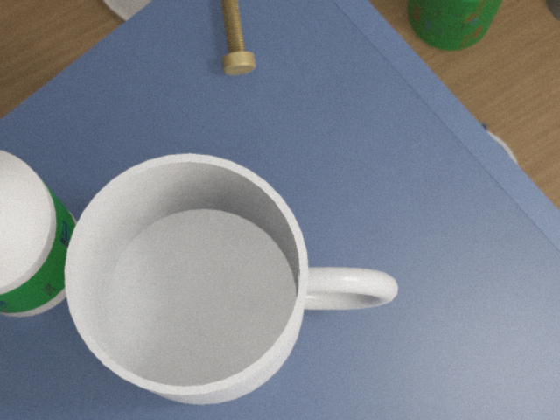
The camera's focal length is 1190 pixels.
distance the point at x=444, y=7 and the bolt at pixel x=235, y=42
Measure in meters. Reply in plain English. The point at x=444, y=7 and the bolt at pixel x=235, y=42 are 0.428 m apart.
the depth at the bolt at pixel x=235, y=42? Measure in meters. Reply in plain English. Along the camera's viewing axis, the bolt at pixel x=235, y=42 is 0.539 m out.
Range to the mug at pixel x=199, y=279? Measure in meters. Reply in plain English. The distance from the camera to the mug at pixel x=199, y=279 is 0.525 m.
If I drew a straight line from the point at x=461, y=50 to the mug at pixel x=199, y=279, how long would it be? Measure in meters. Reply in plain English. Straight-line distance, the point at x=461, y=50 to the mug at pixel x=199, y=279: 0.563 m.
How far is the point at x=425, y=332 from me, looking through this camera? Measure in meters. Reply in plain English. The distance from the camera to the point at x=425, y=332 is 0.524 m.
Is the point at x=269, y=383 out past 1 m from the camera? True or false? false
depth of the point at x=344, y=104
Measure in meters. Reply in plain English. The range from the camera to the point at x=344, y=104 is 0.545 m.
In three-dimensional space, how far apart are the point at x=425, y=332 and the point at x=344, y=104? Measure in meters. Reply in plain English. The point at x=344, y=104 lies at a distance from the point at x=425, y=332 of about 0.110 m.
